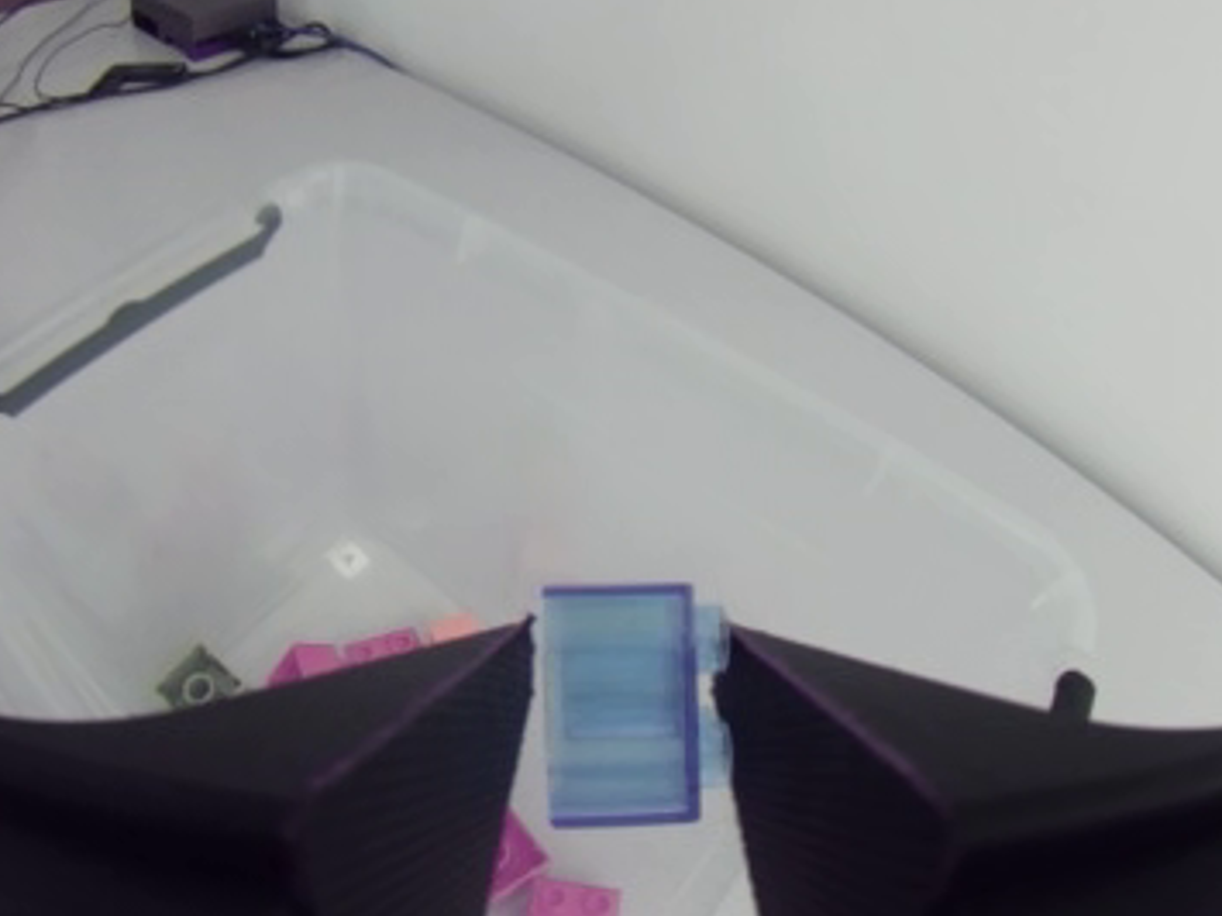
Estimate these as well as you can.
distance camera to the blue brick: 10.0 cm
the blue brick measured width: 2.0 cm
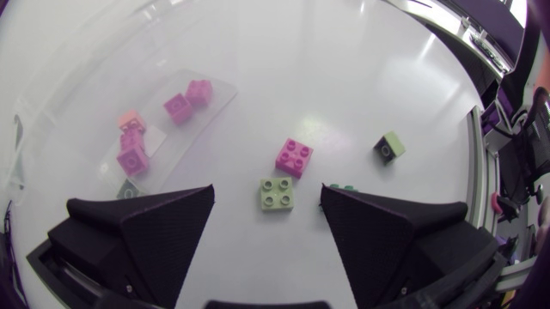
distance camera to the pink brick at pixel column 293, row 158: 20.5 cm
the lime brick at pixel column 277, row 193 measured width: 3.1 cm
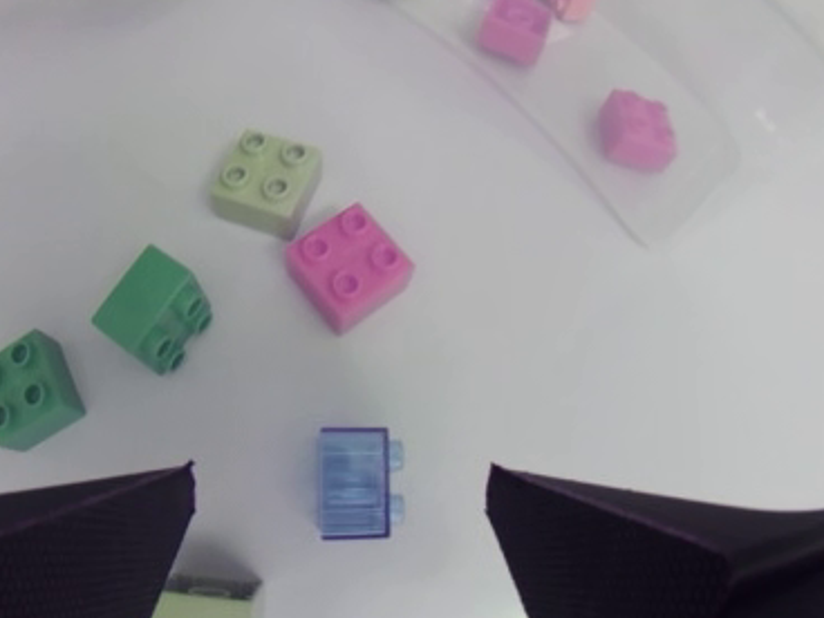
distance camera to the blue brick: 13.9 cm
